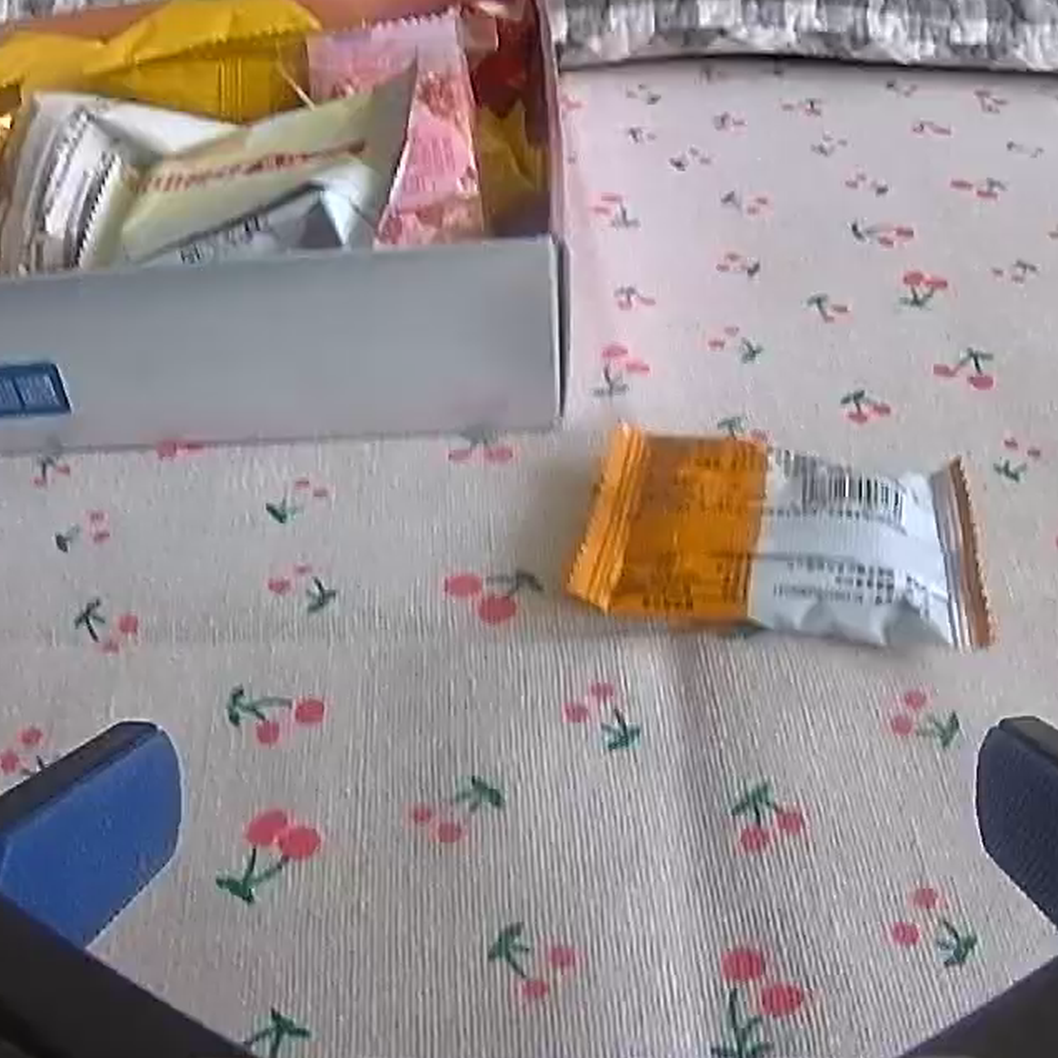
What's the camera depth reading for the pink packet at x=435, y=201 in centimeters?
Roughly 27.5 cm.

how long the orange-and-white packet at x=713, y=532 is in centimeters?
Probably 7.3 cm.

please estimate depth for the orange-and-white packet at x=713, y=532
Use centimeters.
Looks like 22.0 cm.

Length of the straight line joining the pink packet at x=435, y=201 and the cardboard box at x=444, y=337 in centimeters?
approx 4.2 cm

